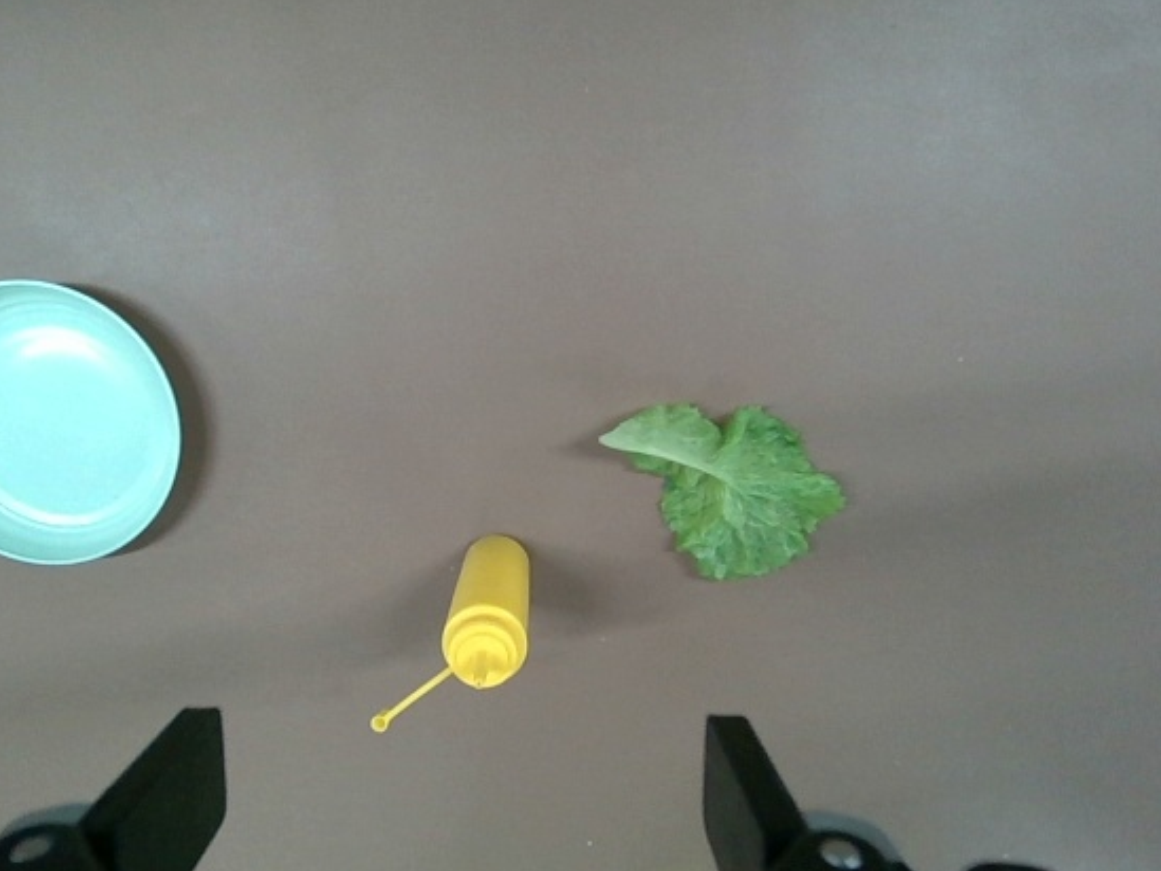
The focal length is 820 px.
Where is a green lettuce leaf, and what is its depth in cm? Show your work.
Pixel: (743, 493)
Endpoints: (677, 405), (790, 561)
Size in the image = sqrt((790 - 677)**2 + (561 - 405)**2) = 193 px
Actual size ~ 13.6 cm
Depth = focal length * actual size / size in the image = 820 * 13.6 / 193 = 57.8 cm
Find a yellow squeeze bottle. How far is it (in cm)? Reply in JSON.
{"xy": [485, 641], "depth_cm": 44.0}
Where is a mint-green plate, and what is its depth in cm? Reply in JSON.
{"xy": [39, 430], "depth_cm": 57.6}
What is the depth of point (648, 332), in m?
0.555
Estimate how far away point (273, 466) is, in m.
0.582
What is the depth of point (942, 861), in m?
0.624
